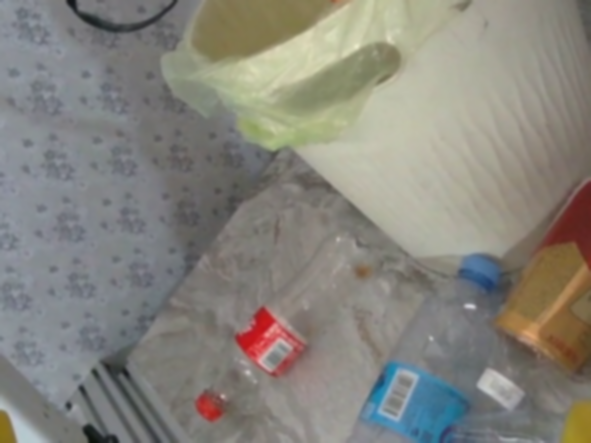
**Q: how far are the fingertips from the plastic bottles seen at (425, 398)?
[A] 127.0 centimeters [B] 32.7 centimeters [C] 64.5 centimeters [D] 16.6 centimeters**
B

